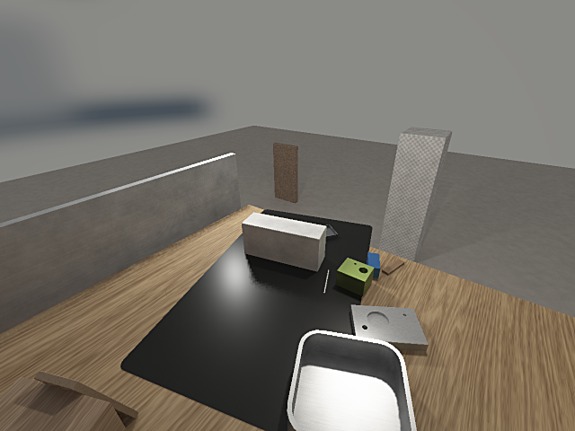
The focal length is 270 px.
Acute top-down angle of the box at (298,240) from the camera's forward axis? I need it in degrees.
67

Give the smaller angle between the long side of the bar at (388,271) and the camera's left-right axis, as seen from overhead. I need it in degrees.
38

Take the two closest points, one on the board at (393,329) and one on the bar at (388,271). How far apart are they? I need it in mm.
108

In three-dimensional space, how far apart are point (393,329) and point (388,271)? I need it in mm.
170

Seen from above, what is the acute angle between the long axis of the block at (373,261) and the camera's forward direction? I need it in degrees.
15

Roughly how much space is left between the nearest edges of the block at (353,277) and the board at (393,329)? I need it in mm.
39

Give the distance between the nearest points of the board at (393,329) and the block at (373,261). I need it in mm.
97

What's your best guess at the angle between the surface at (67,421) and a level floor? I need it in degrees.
0

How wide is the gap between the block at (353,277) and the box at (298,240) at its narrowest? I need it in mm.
52

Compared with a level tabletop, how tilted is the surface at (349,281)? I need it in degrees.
89

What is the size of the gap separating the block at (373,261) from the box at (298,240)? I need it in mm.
100

